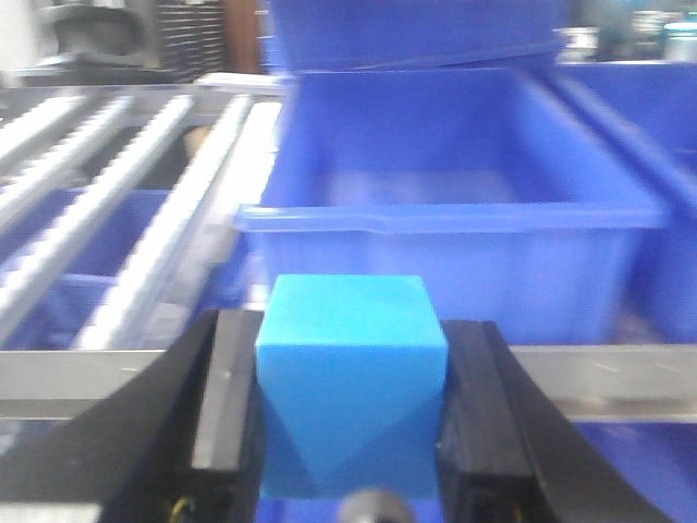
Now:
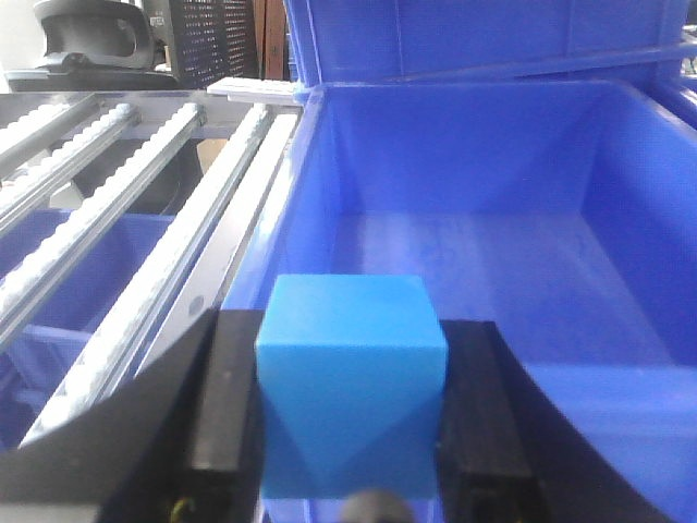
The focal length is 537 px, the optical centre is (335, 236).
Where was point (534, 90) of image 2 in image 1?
[456, 76]
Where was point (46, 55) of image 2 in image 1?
[54, 55]
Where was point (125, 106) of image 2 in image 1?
[127, 98]
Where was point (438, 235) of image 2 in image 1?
[390, 186]
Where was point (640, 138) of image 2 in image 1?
[525, 107]
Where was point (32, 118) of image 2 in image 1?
[46, 109]
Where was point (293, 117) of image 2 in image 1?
[273, 104]
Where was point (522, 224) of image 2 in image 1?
[452, 178]
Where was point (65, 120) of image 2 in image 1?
[75, 110]
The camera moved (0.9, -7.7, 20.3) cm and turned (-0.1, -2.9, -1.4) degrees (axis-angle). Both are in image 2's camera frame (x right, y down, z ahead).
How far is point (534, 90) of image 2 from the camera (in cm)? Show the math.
In image 1: (456, 76)
Lens distortion: small
Without the rotation = (456, 76) rotated by (0.1, 2.9, 1.4) degrees = (489, 76)
Parallax in x = 489 - 534 = -45 px
Pixels from centre = 489 - 335 = 154 px
Depth = (focal length × move right - pixels from centre × move ahead) / parallax = (537 × 0.9 - 154 × 20.3) / (-45) = (483.3 - 3126.2) / (-45) = -2642.9 / (-45) = 58.7 cm
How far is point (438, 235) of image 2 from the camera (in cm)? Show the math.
In image 1: (390, 186)
Lens distortion: small
Without the rotation = (390, 186) rotated by (0.1, 2.9, 1.4) degrees = (419, 186)
Parallax in y = 186 - 235 = -49 px
Pixels from centre = 186 - 236 = -50 px
Depth = (focal length × move down - pixels from centre × move ahead) / parallax = (537 × (-7.7) - (-50) × 20.3) / (-49) = (-4134.9 - (-1015)) / (-49) = -3119.9 / (-49) = 63.7 cm
